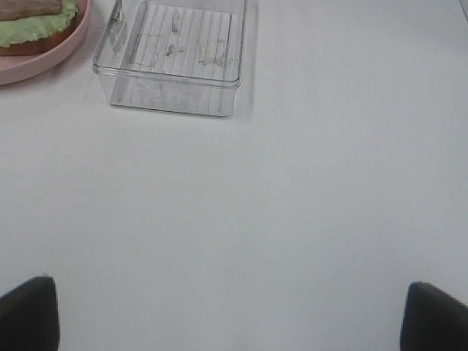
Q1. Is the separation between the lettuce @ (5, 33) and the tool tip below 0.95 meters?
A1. yes

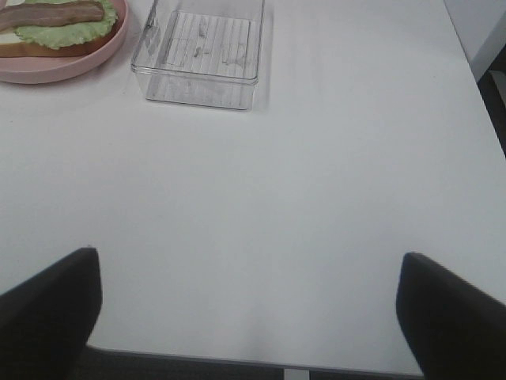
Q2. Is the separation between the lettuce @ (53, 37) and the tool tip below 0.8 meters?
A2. yes

